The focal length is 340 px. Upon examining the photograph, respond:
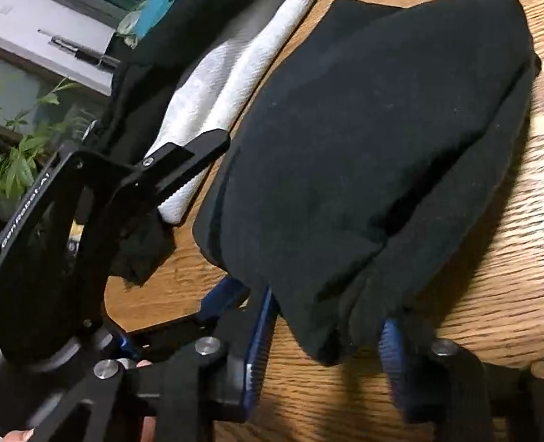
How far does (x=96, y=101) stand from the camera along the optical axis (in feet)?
7.985

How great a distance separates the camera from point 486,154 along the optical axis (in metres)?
0.113

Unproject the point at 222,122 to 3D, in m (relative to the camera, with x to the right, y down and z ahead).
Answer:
(-0.054, -0.102, 0.346)

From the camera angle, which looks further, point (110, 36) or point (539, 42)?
point (110, 36)

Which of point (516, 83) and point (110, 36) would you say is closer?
point (516, 83)

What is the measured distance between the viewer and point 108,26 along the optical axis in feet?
8.071

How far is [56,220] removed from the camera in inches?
4.40

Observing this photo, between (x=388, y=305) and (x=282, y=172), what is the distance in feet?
0.240

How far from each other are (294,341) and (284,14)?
1.057ft

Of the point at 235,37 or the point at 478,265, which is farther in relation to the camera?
the point at 235,37

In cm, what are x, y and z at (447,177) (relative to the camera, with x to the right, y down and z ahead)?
(6.7, -1.6, 11.7)

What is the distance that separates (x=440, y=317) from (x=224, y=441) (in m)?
0.216

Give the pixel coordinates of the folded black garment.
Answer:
(373, 160)

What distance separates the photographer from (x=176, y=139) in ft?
1.137

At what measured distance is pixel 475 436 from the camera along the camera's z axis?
4.5 cm

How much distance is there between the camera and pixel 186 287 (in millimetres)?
330

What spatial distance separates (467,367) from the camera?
63 mm

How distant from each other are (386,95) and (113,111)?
345 mm
